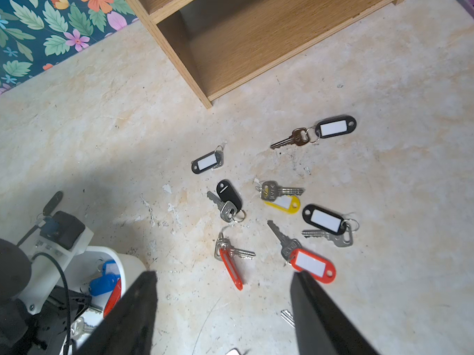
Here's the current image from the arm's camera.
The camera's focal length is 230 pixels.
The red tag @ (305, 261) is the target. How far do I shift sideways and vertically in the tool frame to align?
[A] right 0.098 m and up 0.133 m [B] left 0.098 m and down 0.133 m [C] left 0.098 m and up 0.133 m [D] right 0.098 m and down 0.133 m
D
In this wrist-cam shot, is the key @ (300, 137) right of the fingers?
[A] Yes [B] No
A
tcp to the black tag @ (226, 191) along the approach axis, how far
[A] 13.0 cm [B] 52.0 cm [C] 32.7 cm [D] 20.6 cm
D
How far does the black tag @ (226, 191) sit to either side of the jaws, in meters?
right 0.011 m
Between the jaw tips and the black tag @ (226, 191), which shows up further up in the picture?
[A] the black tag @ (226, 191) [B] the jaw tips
A
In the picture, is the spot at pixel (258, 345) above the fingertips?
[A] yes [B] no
B
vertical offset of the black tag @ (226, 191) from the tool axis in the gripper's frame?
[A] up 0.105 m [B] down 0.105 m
B
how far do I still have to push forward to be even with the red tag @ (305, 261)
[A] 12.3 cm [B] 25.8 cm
A
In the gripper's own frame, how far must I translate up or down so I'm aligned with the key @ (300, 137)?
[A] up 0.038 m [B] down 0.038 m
B
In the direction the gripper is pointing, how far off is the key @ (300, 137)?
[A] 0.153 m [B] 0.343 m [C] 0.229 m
C
